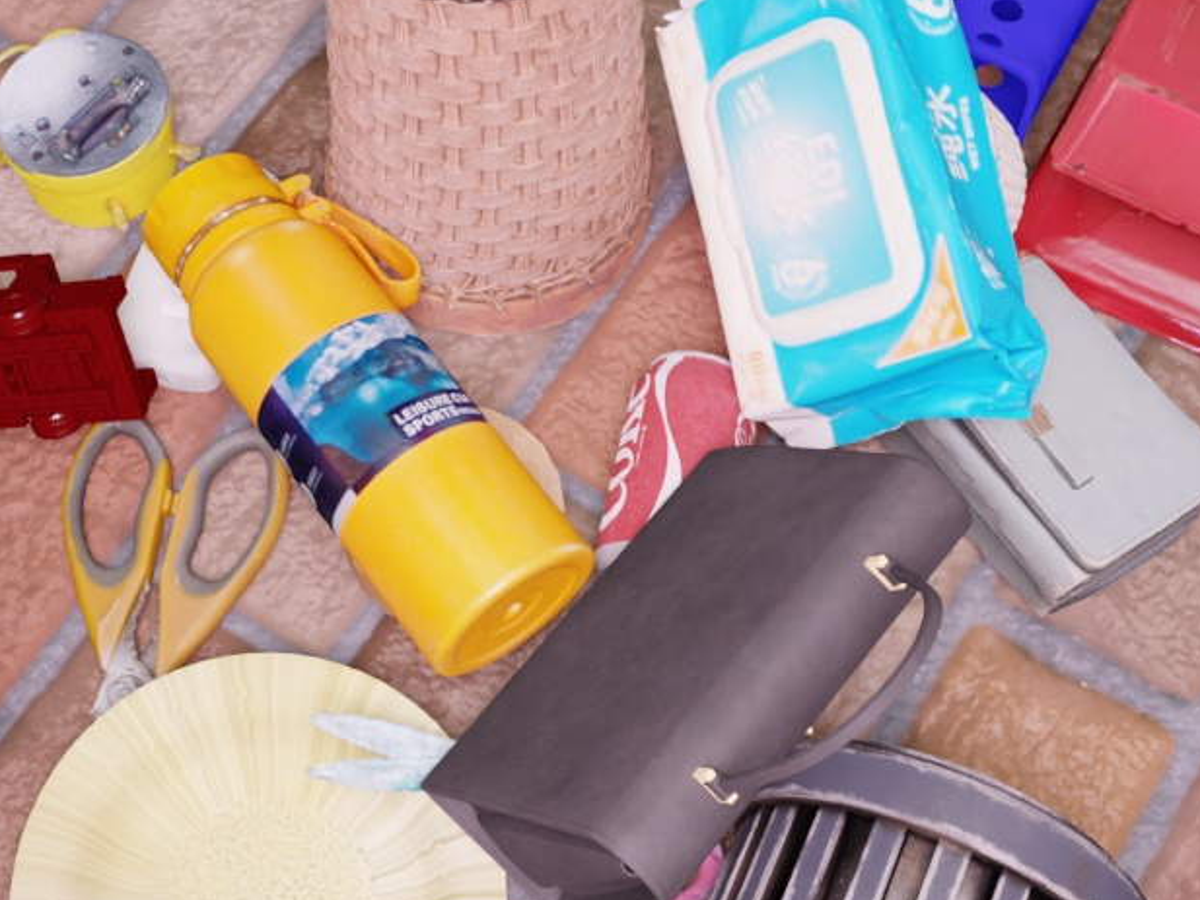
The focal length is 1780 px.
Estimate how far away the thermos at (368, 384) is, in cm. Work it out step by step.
Opposite edges: (197, 161), (539, 630)
Actual size parallel to the image plane ~ 23.6 cm
Apparent size = sqrt((539 - 197)**2 + (630 - 161)**2) = 580 px
Depth = focal length * actual size / apparent size = 1780 * 23.6 / 580 = 72.4 cm
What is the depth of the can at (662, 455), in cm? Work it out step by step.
Opposite edges: (595, 564), (757, 426)
Actual size parallel to the image plane ~ 8.8 cm
Apparent size = sqrt((757 - 595)**2 + (564 - 426)**2) = 213 px
Depth = focal length * actual size / apparent size = 1780 * 8.8 / 213 = 73.5 cm
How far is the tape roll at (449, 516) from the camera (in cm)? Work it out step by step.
Opposite edges: (403, 445), (544, 629)
Actual size parallel to the image plane ~ 9.7 cm
Apparent size = sqrt((544 - 403)**2 + (629 - 445)**2) = 232 px
Depth = focal length * actual size / apparent size = 1780 * 9.7 / 232 = 74.4 cm
